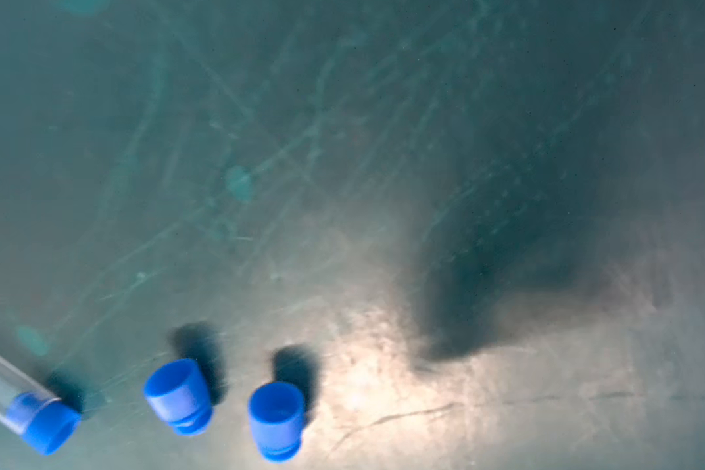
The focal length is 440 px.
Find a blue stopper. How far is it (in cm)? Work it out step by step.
Location: (177, 390)
Edge pixels: (163, 366), (200, 433)
Size in pixels = sqrt((200 - 163)^2 + (433 - 366)^2) = 77 px
Physical size: about 2.2 cm
Distance = focal length * physical size / size in pixels = 440 * 2.2 / 77 = 12.6 cm
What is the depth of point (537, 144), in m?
0.089
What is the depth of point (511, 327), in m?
0.106
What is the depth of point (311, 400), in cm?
13.4
